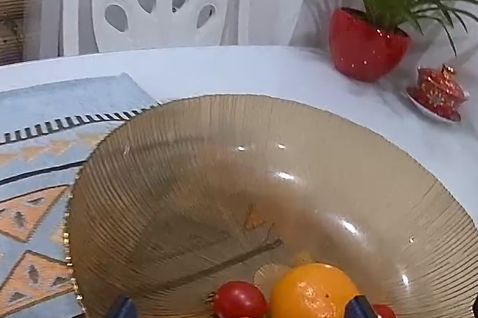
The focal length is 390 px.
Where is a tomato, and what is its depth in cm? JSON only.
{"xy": [236, 300], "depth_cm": 22.0}
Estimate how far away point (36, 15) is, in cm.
96.6
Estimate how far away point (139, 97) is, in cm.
41.9
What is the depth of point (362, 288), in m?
0.279
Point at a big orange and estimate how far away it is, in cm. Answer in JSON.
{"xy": [310, 297], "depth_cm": 20.8}
